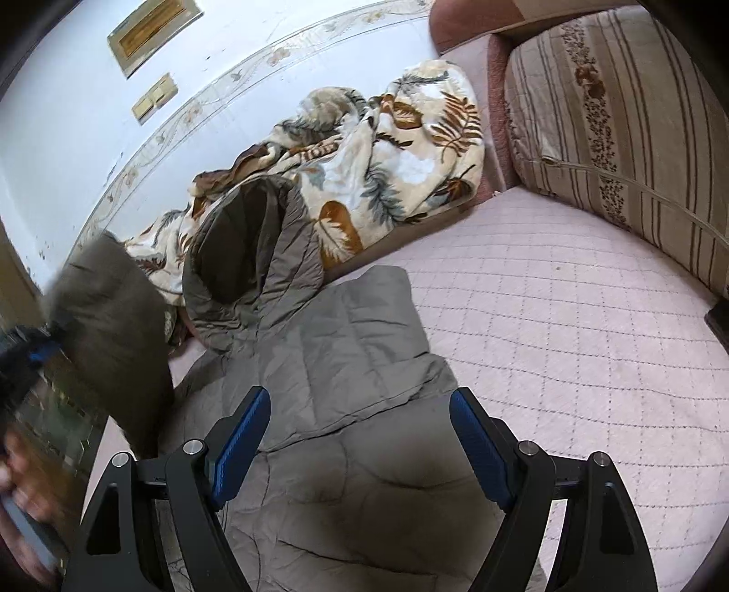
**What is the distance between the camera and the jacket @ (328,364) in cm? Roughly is fine.**
29

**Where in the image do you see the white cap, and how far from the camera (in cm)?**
Not in this picture

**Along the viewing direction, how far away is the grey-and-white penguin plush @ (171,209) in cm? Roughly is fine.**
No grey-and-white penguin plush in view

**Find the leaf-print blanket. Give the pixel, then the depth in cm.**
(387,155), 46 cm

